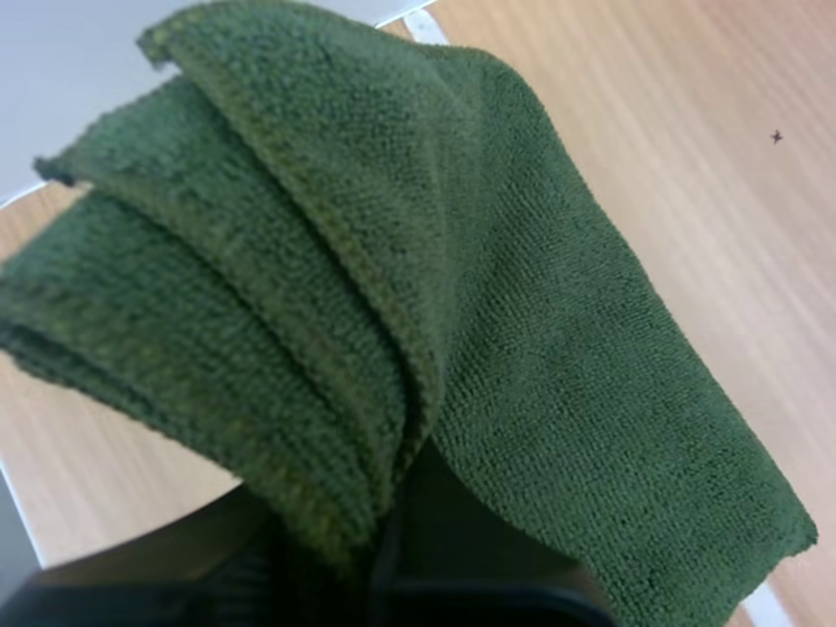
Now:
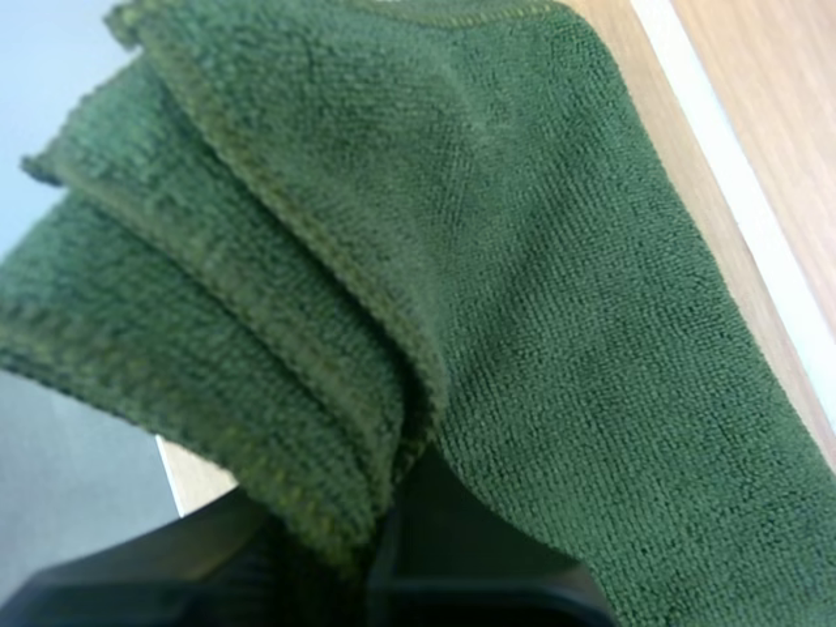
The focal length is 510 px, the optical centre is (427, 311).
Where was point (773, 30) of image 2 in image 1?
[562, 52]
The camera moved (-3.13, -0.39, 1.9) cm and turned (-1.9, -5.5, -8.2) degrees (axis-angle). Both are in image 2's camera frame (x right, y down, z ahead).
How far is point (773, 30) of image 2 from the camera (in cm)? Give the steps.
In image 1: (562, 52)
Lens distortion: small
Corrected for the turn = (562, 52) rotated by (1.9, 5.5, 8.2) degrees = (658, 48)
Shift in x = 658 - 773 = -115 px
Pixels from centre = 658 - 427 = 231 px
Depth = (focal length × move right - pixels from centre × move ahead) / shift = (510 × (-3.13) - 231 × 1.9) / (-115) = (-1596.3 - 438.9) / (-115) = -2035.2 / (-115) = 17.7 cm
